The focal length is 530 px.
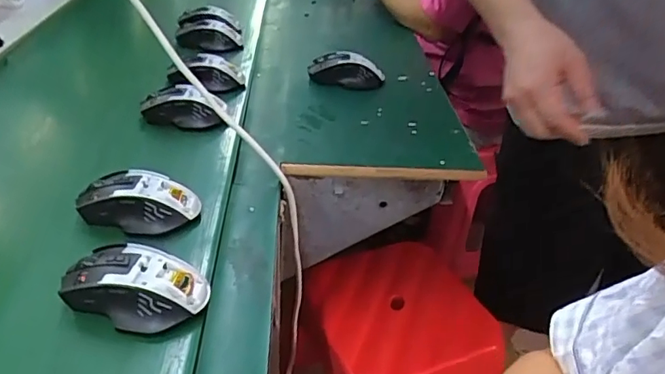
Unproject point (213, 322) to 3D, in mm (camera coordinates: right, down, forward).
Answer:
(-95, 109, 420)

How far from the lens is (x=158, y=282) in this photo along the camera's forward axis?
413 millimetres

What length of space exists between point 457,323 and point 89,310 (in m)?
0.605

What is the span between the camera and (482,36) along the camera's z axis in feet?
3.603

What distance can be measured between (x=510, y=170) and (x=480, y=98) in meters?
0.360

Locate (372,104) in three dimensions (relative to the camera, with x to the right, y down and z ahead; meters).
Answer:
(0.058, -0.120, 0.766)

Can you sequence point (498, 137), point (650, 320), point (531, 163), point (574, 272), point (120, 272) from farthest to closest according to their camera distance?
point (498, 137), point (574, 272), point (531, 163), point (120, 272), point (650, 320)

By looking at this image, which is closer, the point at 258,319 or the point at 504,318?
the point at 258,319

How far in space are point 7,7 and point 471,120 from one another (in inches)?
39.36

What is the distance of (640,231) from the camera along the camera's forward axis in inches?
10.64

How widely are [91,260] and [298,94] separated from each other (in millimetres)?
426

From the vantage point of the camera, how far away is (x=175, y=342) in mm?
407

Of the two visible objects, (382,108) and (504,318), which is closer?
(382,108)

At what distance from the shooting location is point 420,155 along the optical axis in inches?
26.00

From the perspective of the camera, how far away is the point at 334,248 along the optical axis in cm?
70.5

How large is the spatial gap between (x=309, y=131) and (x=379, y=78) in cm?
19.9

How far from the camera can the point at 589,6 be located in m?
0.621

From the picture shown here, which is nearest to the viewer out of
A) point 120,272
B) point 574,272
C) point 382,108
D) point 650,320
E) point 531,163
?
point 650,320

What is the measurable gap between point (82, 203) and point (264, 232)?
17.8cm

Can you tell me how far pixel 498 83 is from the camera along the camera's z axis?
111.5cm

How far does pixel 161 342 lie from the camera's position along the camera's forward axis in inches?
16.03

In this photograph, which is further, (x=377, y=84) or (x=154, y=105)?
(x=377, y=84)

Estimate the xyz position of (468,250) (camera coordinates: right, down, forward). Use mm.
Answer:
(348, 163, 1345)
